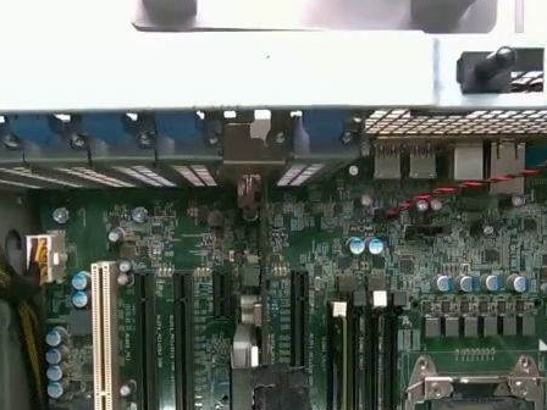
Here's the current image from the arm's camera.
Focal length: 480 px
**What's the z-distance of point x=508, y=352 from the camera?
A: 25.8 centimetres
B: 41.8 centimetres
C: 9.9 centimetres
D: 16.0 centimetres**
A: 25.8 centimetres

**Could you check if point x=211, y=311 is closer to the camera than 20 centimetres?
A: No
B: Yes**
A: No

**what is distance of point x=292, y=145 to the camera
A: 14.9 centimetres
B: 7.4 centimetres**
A: 14.9 centimetres

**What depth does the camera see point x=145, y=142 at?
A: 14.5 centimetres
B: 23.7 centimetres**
A: 14.5 centimetres

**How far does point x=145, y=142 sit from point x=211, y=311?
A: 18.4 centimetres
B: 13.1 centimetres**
B: 13.1 centimetres

